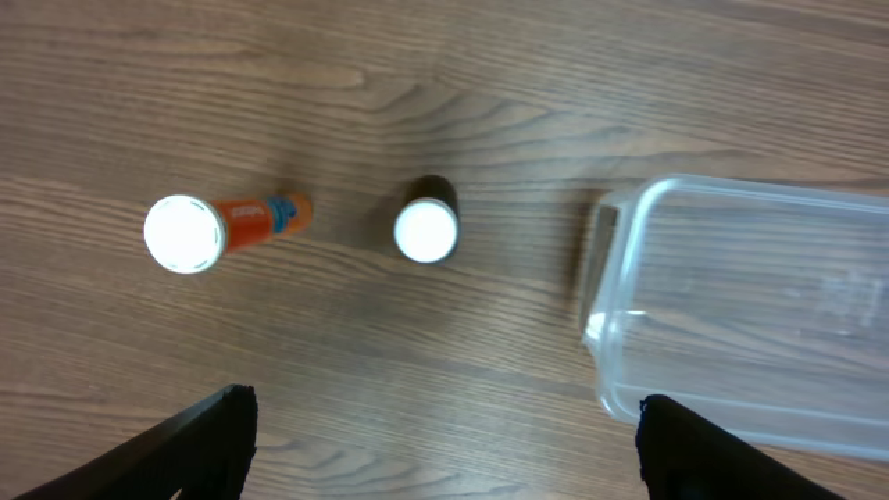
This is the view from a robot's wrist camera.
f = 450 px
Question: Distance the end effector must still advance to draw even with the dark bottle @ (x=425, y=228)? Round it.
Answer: 12 centimetres.

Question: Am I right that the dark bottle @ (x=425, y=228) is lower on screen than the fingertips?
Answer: No.

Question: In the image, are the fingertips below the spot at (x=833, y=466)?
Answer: No.

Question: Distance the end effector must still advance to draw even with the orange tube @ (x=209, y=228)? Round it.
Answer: 11 centimetres.

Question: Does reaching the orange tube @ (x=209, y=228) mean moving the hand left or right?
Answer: Left.

